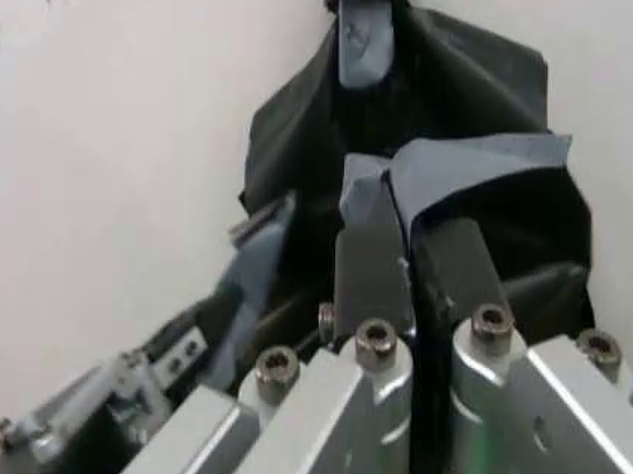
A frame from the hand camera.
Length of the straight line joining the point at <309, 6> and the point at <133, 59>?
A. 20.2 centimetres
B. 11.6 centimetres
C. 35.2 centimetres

A

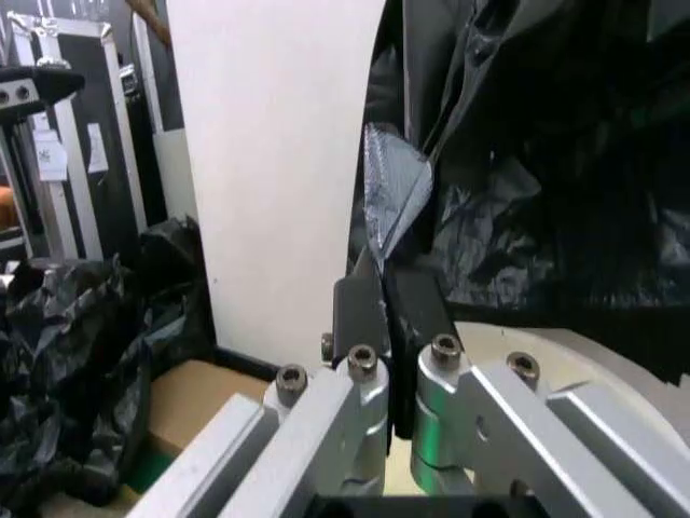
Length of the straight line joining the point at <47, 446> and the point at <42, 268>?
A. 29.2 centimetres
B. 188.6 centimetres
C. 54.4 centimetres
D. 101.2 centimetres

A

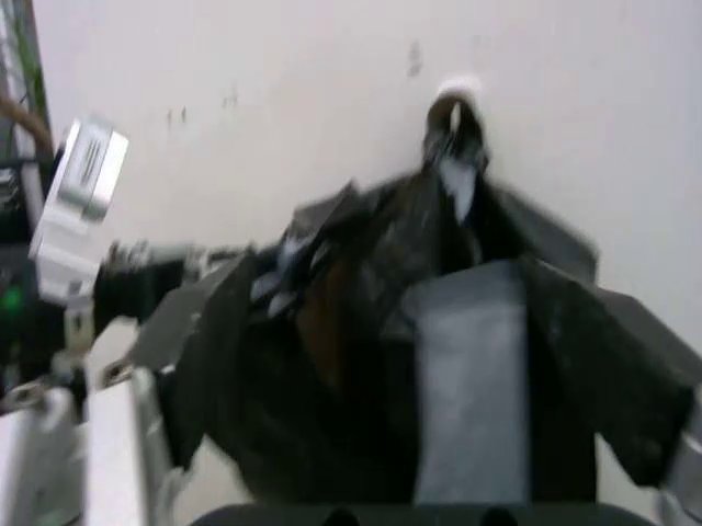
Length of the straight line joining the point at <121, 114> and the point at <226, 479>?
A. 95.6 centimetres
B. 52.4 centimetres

B

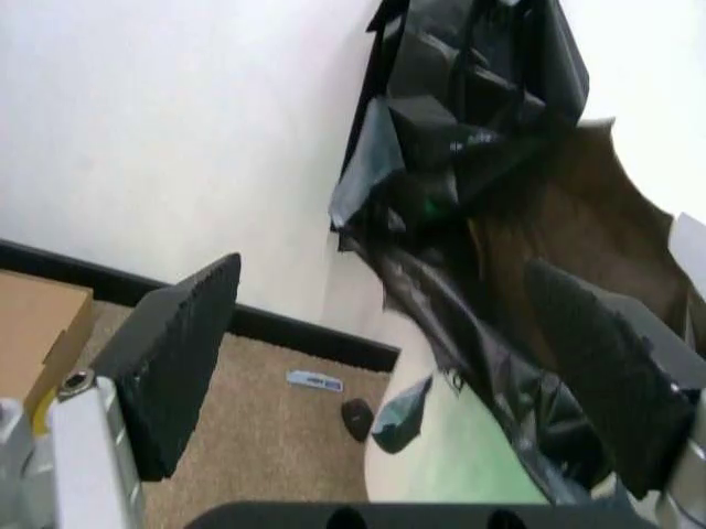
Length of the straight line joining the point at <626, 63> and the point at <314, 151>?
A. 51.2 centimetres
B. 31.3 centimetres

A

